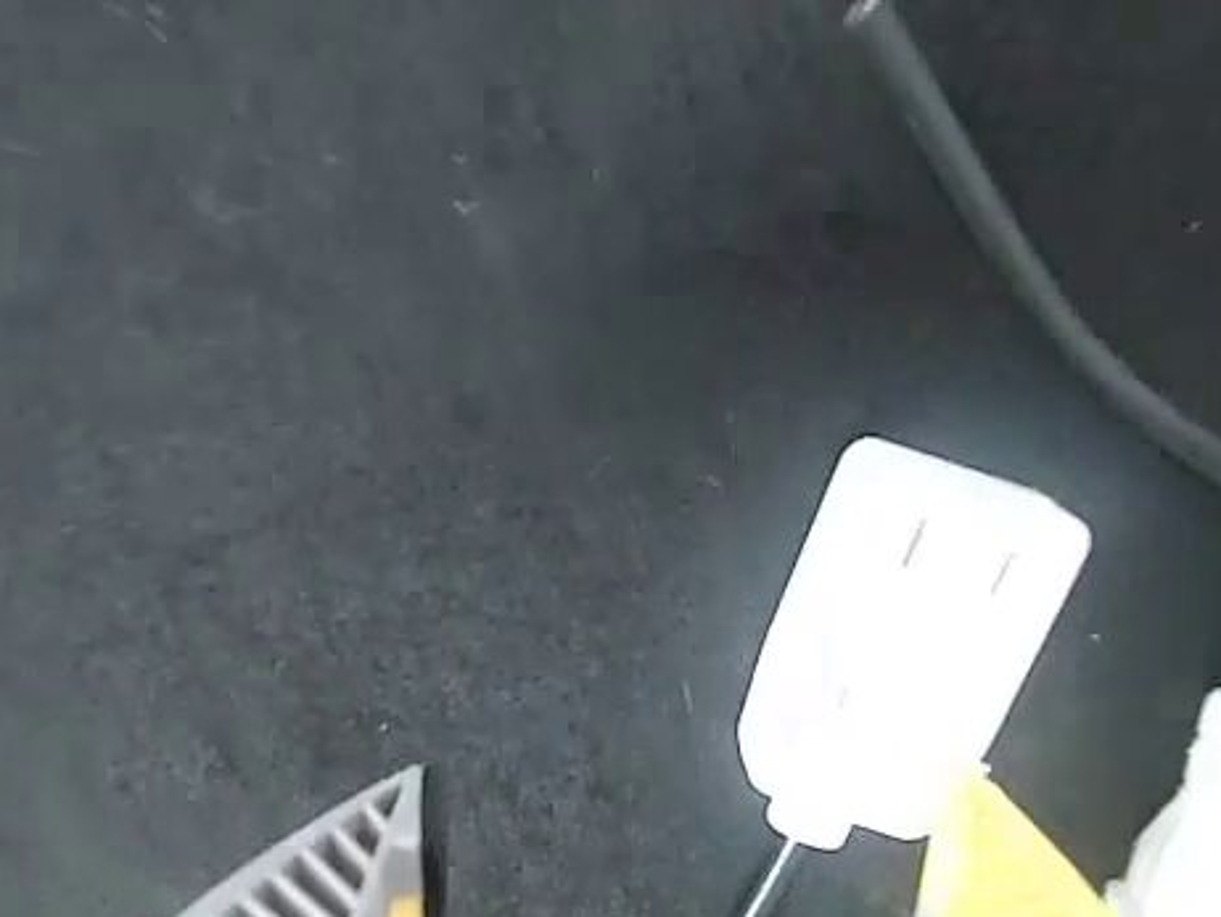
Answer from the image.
Does the white two-slot outlet socket surpass 7.7 cm in width? Answer yes or no.
no

What's the distance to the white two-slot outlet socket from the camera position? Roughly is fine.
~16 cm

How far does the white two-slot outlet socket extend at its longest? Roughly is fine.
~6 cm

